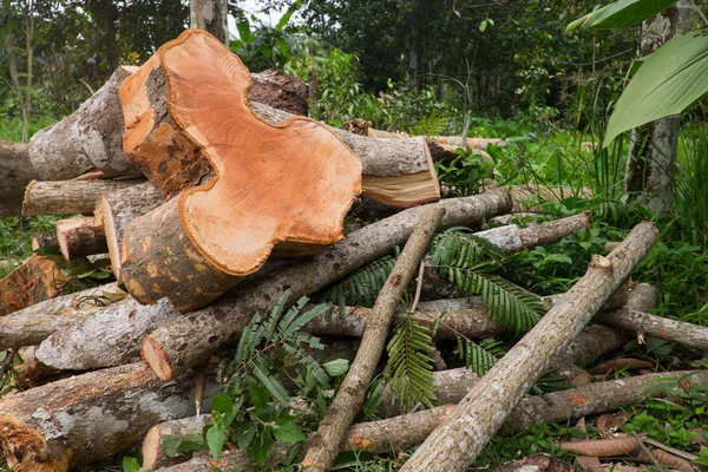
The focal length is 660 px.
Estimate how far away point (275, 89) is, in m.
3.572
